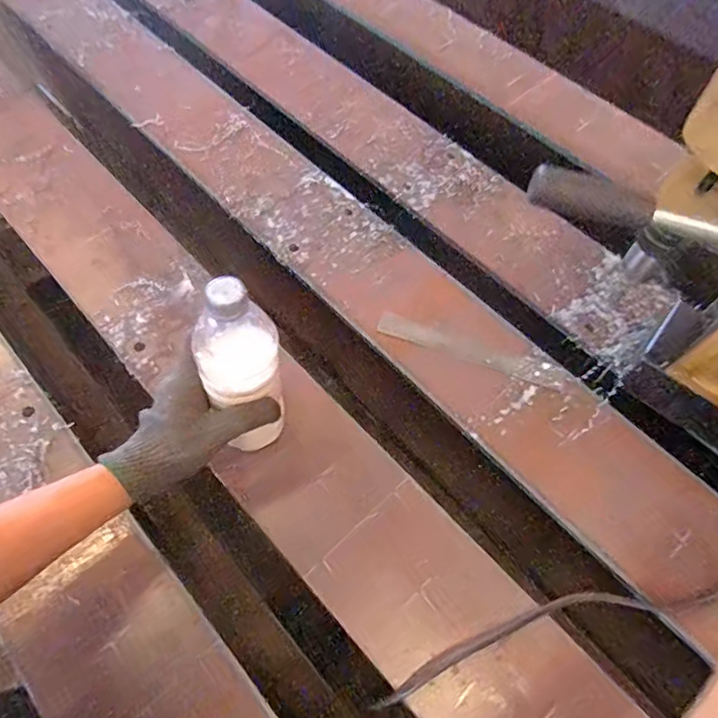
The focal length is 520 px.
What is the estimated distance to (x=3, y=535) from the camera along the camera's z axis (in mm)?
400

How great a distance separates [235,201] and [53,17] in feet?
1.950

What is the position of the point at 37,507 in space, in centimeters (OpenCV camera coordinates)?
(-25.9, 11.9, 41.8)

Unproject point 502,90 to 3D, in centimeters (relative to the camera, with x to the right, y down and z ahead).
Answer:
(25.9, -48.3, 93.5)

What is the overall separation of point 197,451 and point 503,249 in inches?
19.24

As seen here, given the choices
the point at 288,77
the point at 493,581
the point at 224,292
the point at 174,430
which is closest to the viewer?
the point at 224,292

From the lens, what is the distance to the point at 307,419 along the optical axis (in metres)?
0.564

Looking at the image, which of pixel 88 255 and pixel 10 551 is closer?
pixel 10 551

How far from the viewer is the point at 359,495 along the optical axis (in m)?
0.555

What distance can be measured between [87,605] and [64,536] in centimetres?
11.3

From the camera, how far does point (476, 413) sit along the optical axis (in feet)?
1.995

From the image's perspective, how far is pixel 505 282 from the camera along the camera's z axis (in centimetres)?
70.2

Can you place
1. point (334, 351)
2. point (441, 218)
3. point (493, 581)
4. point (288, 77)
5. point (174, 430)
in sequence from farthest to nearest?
point (288, 77) → point (441, 218) → point (334, 351) → point (493, 581) → point (174, 430)

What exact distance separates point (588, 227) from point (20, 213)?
79.1 cm

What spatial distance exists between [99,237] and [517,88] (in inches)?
29.15

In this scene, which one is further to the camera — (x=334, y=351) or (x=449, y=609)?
(x=334, y=351)

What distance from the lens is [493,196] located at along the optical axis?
764mm

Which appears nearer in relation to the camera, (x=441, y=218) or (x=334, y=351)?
(x=334, y=351)

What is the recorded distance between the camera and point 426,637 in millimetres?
492

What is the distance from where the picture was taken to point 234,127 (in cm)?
81.9

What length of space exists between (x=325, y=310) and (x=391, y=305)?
8.6 centimetres

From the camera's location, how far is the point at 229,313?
0.383 meters

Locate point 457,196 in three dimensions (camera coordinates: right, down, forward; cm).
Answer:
(14.5, -23.9, 76.6)
